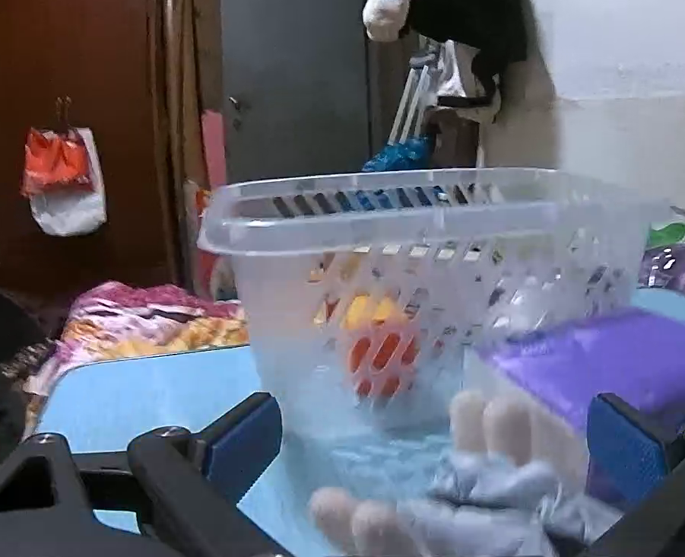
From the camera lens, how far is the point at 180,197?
2.618 metres

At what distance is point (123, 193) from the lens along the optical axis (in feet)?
7.689

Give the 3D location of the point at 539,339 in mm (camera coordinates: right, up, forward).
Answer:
(94, -30, 261)

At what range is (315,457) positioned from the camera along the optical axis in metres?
0.303

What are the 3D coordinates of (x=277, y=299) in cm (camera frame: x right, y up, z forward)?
(-3.3, -1.1, 28.8)

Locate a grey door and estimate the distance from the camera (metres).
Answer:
(296,52), 2.683 metres

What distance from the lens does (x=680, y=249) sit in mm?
969

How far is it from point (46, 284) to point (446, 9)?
201.8cm

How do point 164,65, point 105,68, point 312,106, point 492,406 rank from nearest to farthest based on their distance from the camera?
1. point 492,406
2. point 105,68
3. point 164,65
4. point 312,106

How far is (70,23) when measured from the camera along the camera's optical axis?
208.4 centimetres

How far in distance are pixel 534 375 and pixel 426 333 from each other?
89mm

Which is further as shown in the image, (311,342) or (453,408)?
(311,342)

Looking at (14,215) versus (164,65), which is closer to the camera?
(14,215)

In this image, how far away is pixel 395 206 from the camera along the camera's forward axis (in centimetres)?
45.9

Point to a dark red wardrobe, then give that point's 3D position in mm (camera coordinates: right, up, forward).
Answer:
(68, 60), at (-1216, 916, 2128)

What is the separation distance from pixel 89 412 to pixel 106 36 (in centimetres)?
228.4

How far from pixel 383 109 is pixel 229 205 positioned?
103.37 inches

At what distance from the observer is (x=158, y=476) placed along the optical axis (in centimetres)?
8.6

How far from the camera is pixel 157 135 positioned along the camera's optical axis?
238.6 centimetres
